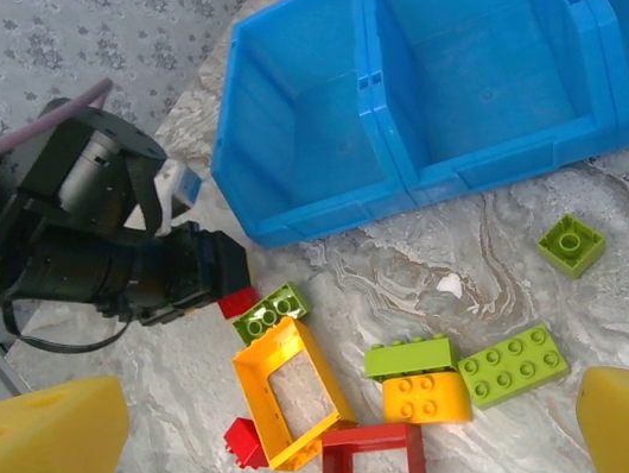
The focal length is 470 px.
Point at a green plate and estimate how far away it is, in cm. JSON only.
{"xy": [512, 365], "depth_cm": 30.2}
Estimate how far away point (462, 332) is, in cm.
34.6
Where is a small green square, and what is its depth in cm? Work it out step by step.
Position in the image: (571, 244)
Edges: (553, 227), (592, 263)
Size in pixels = sqrt((592 - 553)^2 + (263 - 227)^2) = 53 px
True size: about 3.5 cm
Depth = focal length * true size / size in pixels = 470 * 3.5 / 53 = 31.0 cm
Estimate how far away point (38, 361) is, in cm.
56.7
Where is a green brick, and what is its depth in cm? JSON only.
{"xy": [271, 311], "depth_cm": 40.6}
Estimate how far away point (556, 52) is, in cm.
39.1
